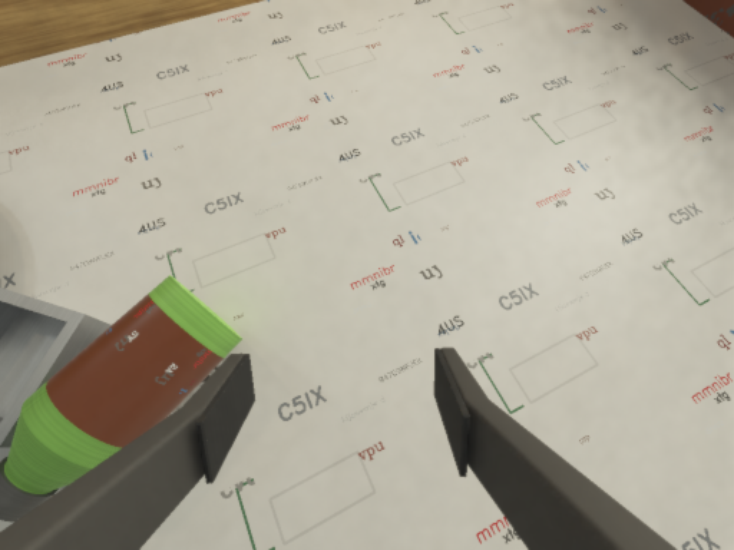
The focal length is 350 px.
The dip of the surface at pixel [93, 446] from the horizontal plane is 50 degrees.
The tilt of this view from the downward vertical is 23 degrees.
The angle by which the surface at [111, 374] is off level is 11 degrees.
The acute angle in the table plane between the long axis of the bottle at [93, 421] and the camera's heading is 36 degrees.
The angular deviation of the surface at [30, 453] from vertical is 56 degrees.
